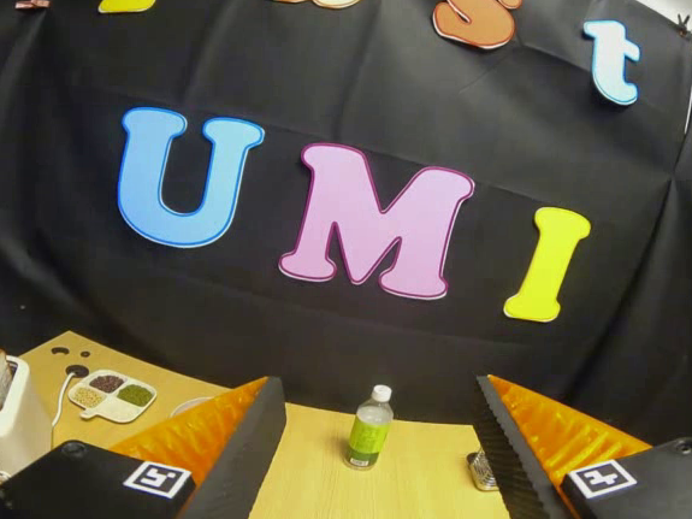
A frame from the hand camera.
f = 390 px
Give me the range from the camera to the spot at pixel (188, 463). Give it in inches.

3.4

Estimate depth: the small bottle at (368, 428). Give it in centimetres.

57.8

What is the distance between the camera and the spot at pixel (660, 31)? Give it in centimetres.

63.4

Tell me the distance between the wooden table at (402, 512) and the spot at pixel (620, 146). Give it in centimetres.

96.1

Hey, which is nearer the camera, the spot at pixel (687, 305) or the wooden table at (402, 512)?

wooden table at (402, 512)

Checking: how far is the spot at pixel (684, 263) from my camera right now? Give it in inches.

27.9

